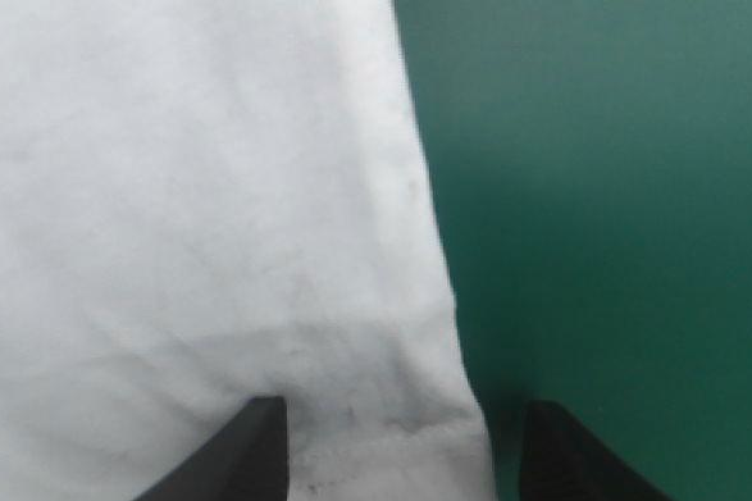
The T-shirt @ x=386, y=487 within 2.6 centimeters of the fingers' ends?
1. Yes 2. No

1.

